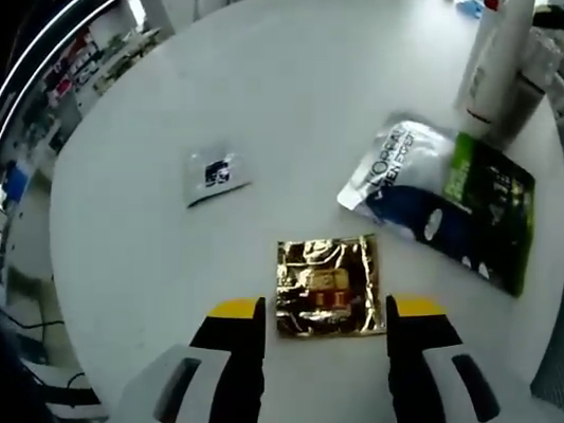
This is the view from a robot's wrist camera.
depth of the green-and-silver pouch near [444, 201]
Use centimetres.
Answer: It's 12.3 cm away.
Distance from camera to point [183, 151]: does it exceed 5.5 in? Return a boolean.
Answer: True
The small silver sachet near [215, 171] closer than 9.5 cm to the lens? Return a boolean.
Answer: False
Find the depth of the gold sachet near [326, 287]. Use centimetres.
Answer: The gold sachet near [326, 287] sits about 12.6 cm away.
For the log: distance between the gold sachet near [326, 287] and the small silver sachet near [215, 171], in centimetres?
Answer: Around 13.0 cm.
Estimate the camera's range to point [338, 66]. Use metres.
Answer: Roughly 0.218 m from the viewpoint.
